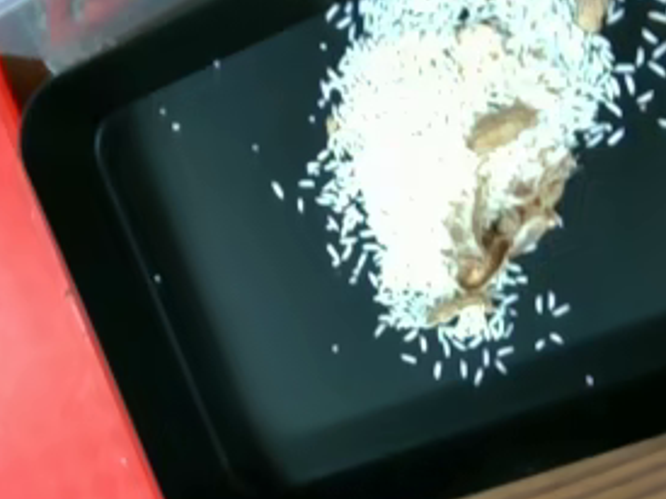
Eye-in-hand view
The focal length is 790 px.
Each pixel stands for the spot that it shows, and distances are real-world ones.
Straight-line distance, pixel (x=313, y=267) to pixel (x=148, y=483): 116 millimeters.
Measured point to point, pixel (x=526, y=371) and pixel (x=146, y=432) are 142 millimeters apart.
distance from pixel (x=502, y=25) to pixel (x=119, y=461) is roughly 228 millimeters
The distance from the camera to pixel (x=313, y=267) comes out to 301 millimeters.
